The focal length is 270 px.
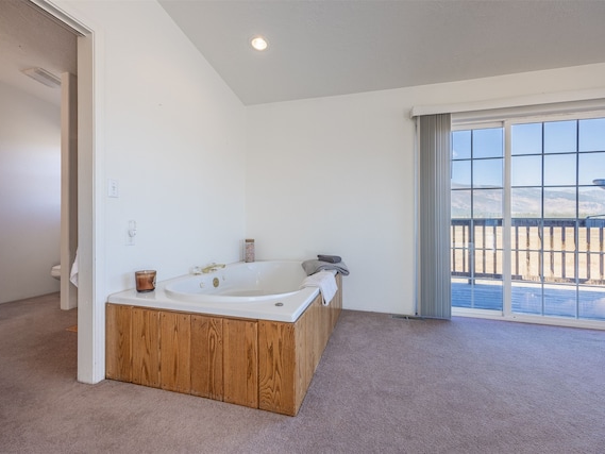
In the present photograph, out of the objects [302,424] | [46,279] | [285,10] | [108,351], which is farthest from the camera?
[46,279]

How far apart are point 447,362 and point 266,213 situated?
2.23 m

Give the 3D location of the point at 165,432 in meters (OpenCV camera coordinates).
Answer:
(-0.60, 0.90, 1.19)

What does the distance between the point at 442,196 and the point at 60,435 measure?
3.04 m

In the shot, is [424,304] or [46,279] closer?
[424,304]

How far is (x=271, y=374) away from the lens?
4.37 ft

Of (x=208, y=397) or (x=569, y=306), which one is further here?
(x=569, y=306)

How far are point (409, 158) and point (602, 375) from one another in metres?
2.07

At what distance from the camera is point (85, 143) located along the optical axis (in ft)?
5.02

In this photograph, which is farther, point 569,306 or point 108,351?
point 569,306

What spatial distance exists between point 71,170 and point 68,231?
0.53 meters

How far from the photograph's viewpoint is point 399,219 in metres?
2.81

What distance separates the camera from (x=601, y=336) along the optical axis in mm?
2286

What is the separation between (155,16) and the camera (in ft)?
6.30

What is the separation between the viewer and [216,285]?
7.92 ft

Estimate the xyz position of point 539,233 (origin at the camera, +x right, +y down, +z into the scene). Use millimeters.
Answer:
(2241, 60, 2623)

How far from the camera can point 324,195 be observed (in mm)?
3023

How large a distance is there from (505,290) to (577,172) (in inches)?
49.3

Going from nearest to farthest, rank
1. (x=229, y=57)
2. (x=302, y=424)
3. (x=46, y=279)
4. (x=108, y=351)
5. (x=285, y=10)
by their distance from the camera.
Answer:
1. (x=302, y=424)
2. (x=108, y=351)
3. (x=285, y=10)
4. (x=229, y=57)
5. (x=46, y=279)

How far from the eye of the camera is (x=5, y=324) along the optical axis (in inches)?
92.6

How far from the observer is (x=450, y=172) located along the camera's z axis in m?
2.62

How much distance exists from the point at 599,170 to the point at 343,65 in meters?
2.48

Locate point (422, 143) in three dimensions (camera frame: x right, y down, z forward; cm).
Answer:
(116, -82, 268)
